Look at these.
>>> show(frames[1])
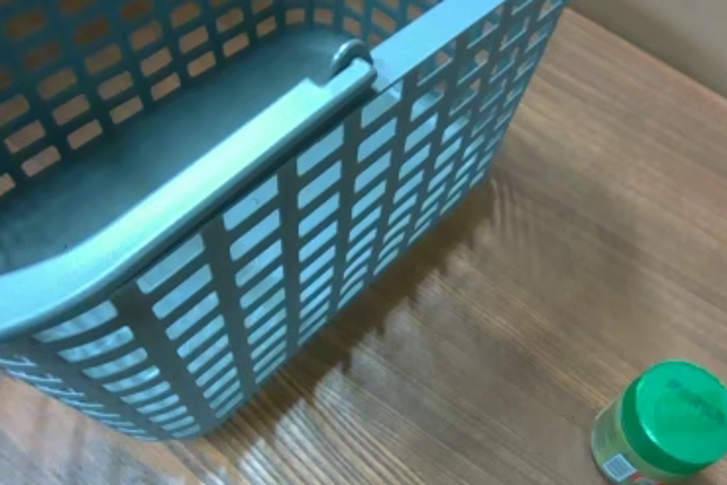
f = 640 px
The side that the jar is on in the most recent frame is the right.
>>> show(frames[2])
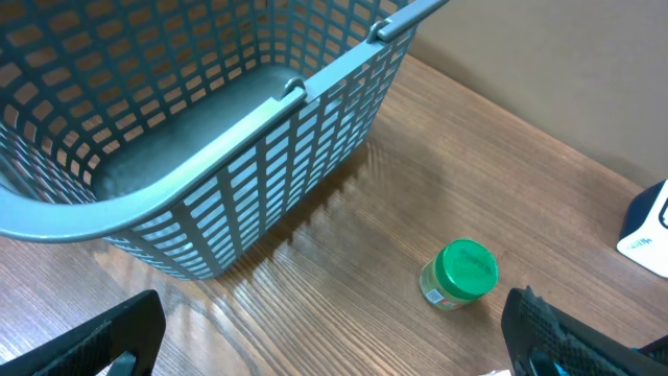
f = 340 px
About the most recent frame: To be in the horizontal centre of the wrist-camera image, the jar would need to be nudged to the left.
